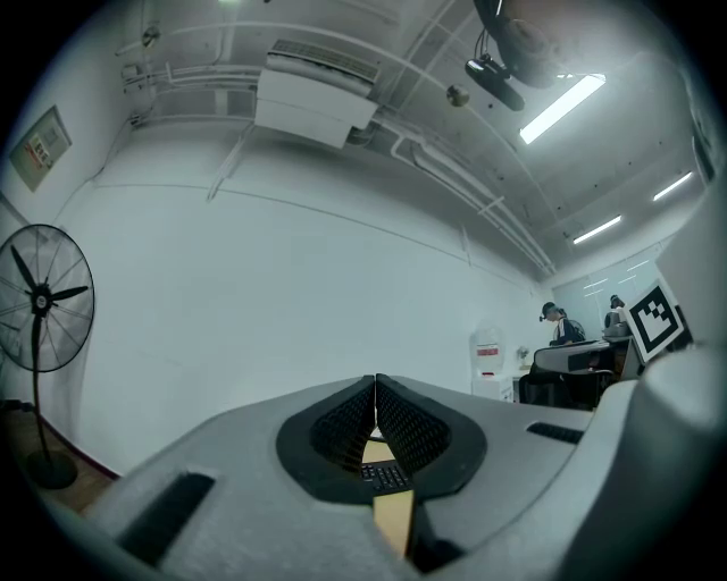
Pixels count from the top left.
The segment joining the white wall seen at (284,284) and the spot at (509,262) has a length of 3650 millimeters.
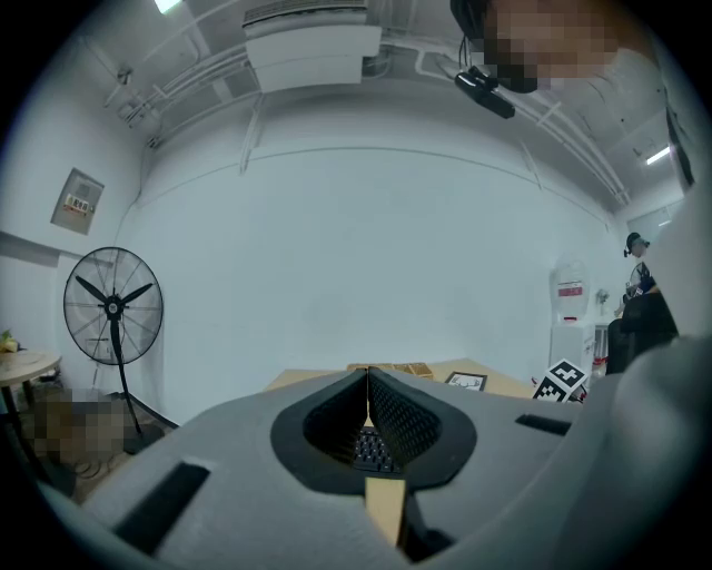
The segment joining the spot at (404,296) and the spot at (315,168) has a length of 948 millimeters.
